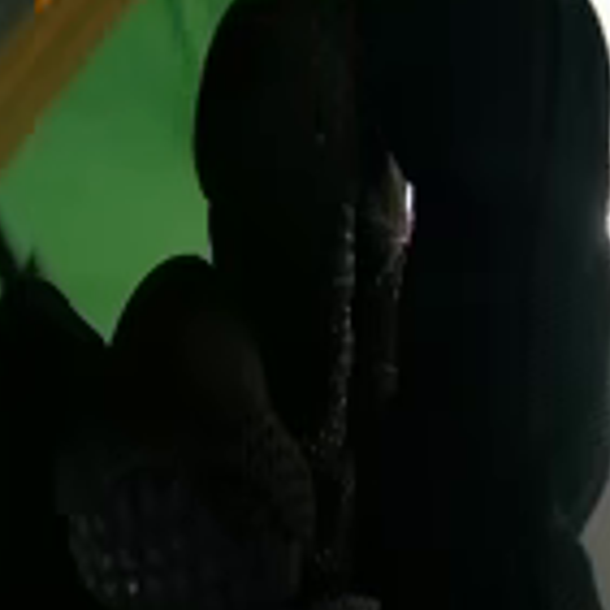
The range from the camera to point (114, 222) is 122.4cm.
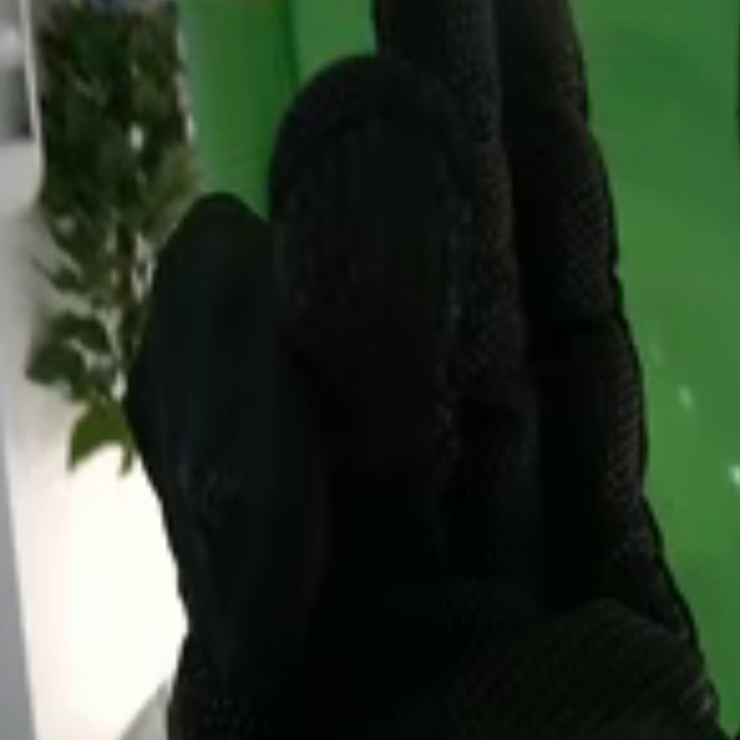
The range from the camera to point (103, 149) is 266.7cm.
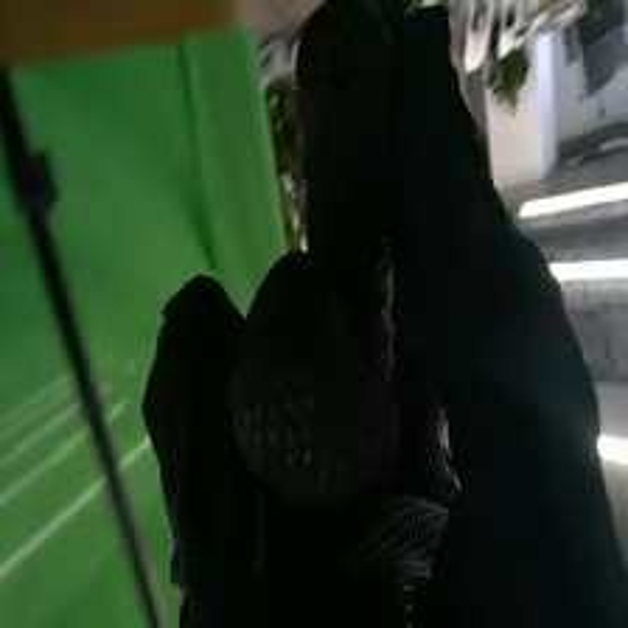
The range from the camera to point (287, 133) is 275.1cm.
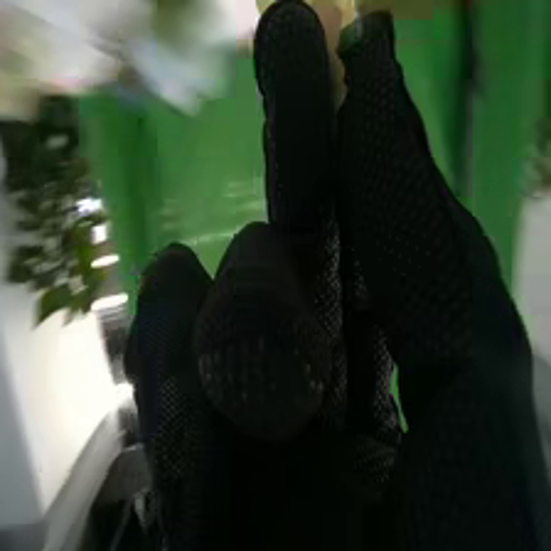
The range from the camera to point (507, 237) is 125.3cm.
